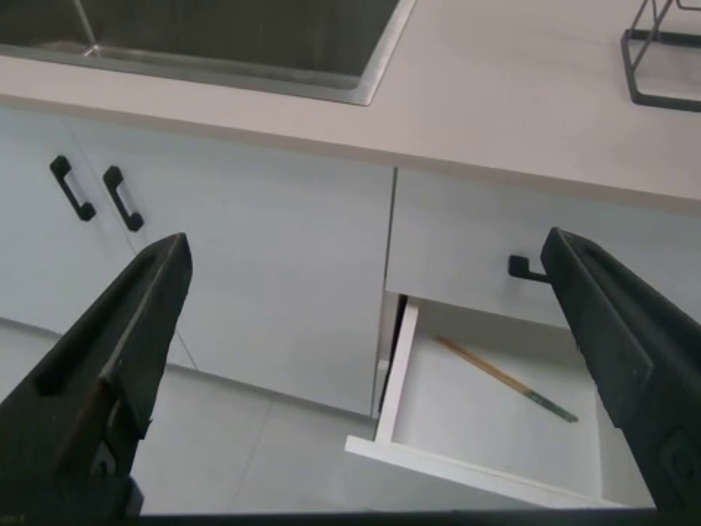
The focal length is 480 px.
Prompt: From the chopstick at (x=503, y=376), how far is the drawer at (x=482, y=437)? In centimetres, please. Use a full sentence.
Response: Taking depth into account, the chopstick at (x=503, y=376) and the drawer at (x=482, y=437) are 9.7 cm apart.

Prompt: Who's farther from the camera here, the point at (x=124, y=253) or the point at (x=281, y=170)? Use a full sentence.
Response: Between the point at (x=124, y=253) and the point at (x=281, y=170), the more distant from the lens is the point at (x=124, y=253).

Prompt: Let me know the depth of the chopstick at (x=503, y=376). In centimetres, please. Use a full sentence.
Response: The distance between the lens and the chopstick at (x=503, y=376) is 69.4 cm.

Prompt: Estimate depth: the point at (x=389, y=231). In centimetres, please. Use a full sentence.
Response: The distance from the camera to the point at (x=389, y=231) comes out to 49.5 cm.

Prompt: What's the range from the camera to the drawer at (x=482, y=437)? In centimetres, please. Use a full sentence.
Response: From the lens, the drawer at (x=482, y=437) is about 64.5 cm away.

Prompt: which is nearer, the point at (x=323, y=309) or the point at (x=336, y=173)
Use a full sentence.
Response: In the depth comparison of the point at (x=323, y=309) and the point at (x=336, y=173), the closer one is the point at (x=336, y=173).

